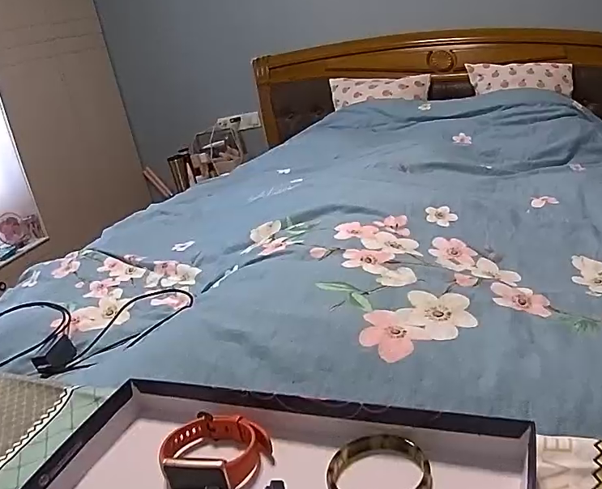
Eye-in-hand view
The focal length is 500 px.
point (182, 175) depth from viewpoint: 255.3 cm.
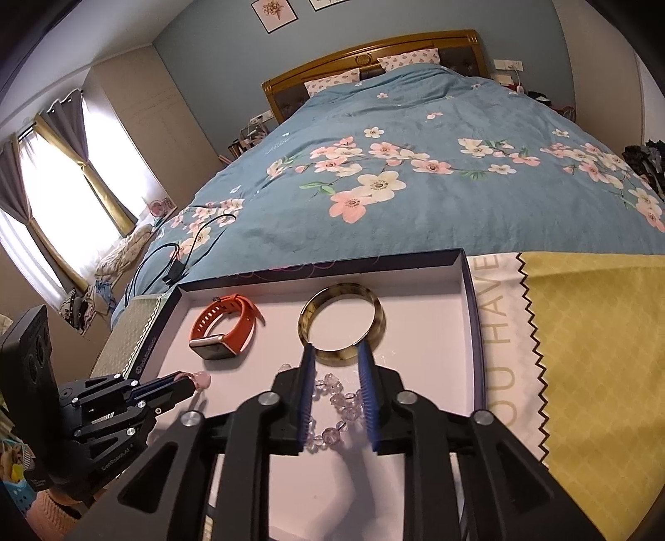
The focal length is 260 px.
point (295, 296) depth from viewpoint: 21.6 cm.
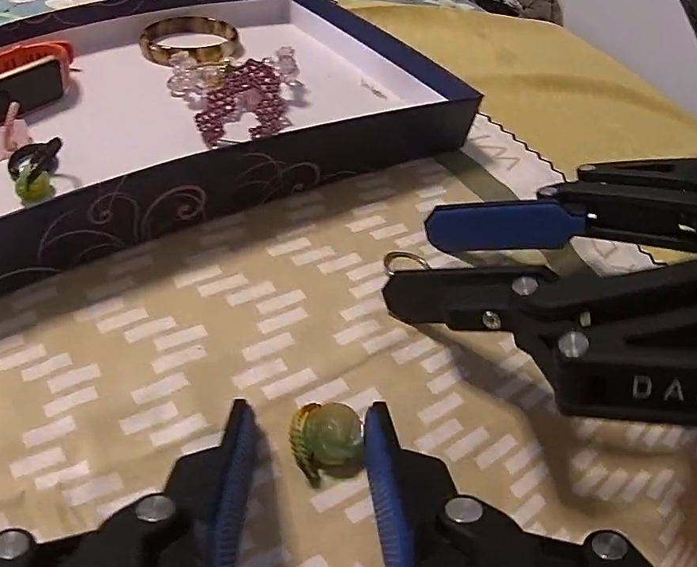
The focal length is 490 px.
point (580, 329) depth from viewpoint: 10.2 cm.
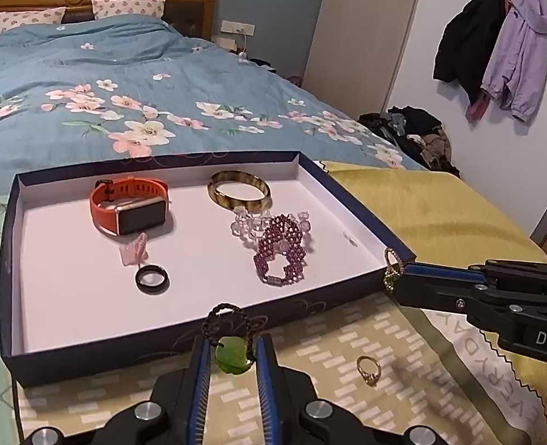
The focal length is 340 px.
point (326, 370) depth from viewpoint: 19.9 cm.
